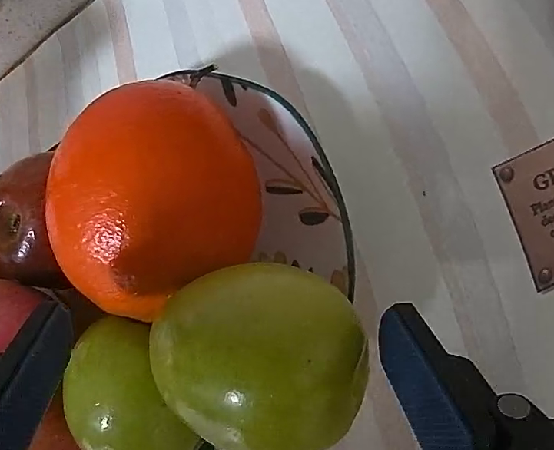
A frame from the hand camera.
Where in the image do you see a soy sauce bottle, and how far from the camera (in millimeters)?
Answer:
Not visible
Locate the striped worktop and estimate the distance from the camera (millimeters).
Answer:
442,28, 174 mm
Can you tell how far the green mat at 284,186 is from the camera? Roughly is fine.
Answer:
Not visible
Give the pixel coordinates of a green fruit.
Answer:
260,360
